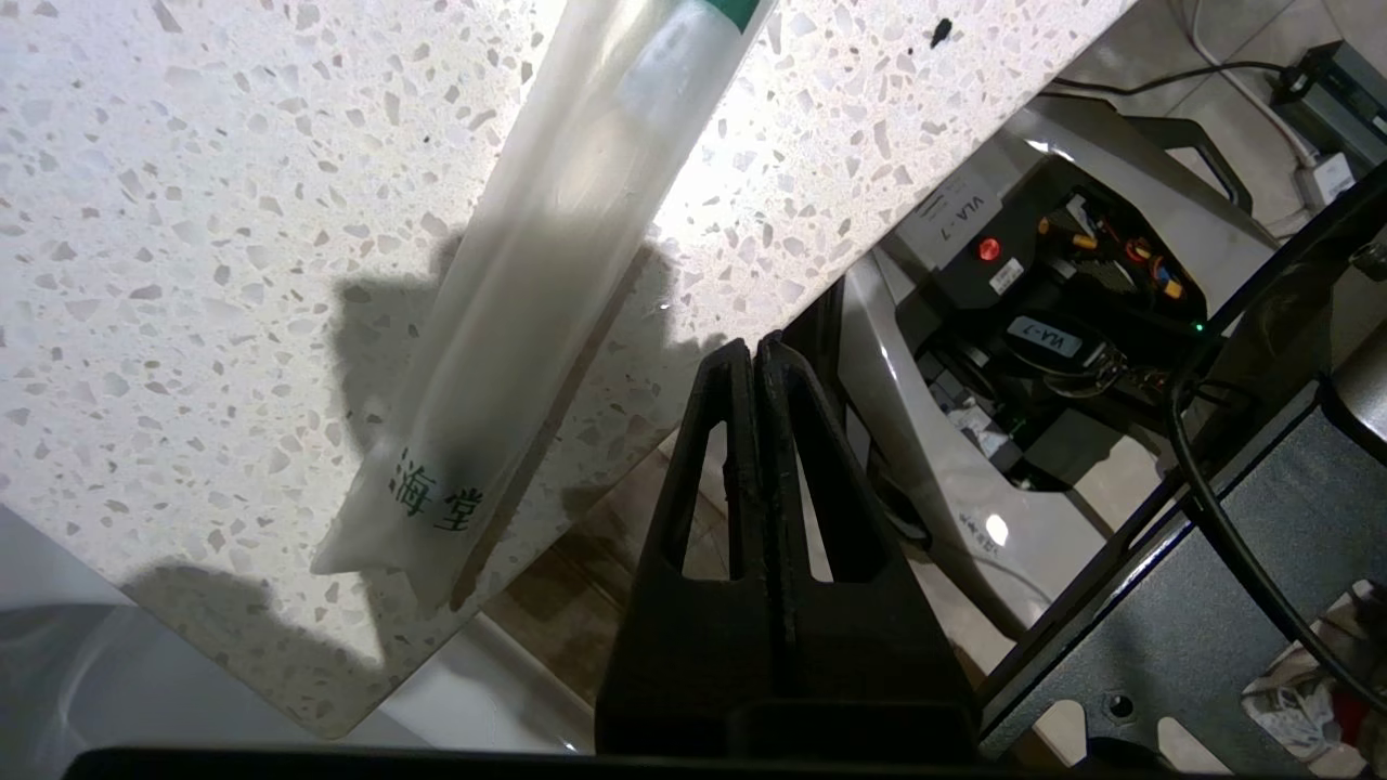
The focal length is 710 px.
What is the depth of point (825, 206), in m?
0.16
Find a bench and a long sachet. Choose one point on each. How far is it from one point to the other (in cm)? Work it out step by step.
Bench: pixel (163, 271), depth ≈ 14.2 cm
Long sachet: pixel (520, 293), depth ≈ 13.7 cm
Gap in the image plane ≈ 7.4 cm
Depth gap = 14.2 - 13.7 = 0.5 cm
Total distance = √(gap in the image plane² + depth gap²) = √(7.4² + 0.5²) = 7.4 cm
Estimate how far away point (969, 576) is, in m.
1.03
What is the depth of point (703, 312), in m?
0.16
